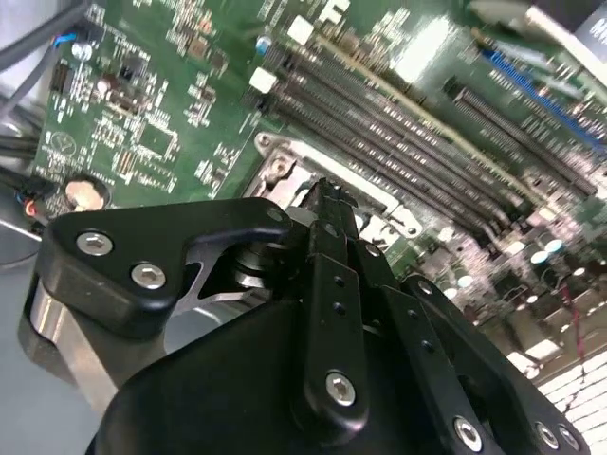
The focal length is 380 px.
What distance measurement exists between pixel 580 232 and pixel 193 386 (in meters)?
0.22

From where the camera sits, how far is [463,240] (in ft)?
0.69

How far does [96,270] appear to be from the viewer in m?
0.07

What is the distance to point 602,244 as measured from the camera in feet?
0.68

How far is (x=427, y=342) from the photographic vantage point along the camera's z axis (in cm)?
8.5

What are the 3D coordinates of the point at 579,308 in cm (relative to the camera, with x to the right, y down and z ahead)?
(16.1, 4.8, 21.5)

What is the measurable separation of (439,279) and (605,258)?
9.2 centimetres

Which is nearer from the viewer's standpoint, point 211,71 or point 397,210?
point 211,71

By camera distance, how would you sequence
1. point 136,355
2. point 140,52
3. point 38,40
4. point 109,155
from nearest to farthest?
point 136,355 → point 38,40 → point 140,52 → point 109,155

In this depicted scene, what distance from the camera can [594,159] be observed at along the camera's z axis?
17.9cm

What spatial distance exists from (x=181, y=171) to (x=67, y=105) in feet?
0.20

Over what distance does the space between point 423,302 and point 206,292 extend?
6.2cm

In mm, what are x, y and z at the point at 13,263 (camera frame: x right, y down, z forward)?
(-148, 20, 191)

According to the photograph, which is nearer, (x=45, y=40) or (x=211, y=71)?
(x=45, y=40)

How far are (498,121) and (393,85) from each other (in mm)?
49

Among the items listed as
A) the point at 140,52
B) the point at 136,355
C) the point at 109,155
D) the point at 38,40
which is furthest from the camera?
the point at 109,155

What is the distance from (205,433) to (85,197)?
0.603ft

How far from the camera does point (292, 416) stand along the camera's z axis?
0.06m

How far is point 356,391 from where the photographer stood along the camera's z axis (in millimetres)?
64

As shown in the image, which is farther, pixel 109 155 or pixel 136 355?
pixel 109 155

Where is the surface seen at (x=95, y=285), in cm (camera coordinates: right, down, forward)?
(-3.6, 1.0, 6.4)

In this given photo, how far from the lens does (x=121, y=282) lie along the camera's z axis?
6.6 centimetres

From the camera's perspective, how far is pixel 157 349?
70 mm
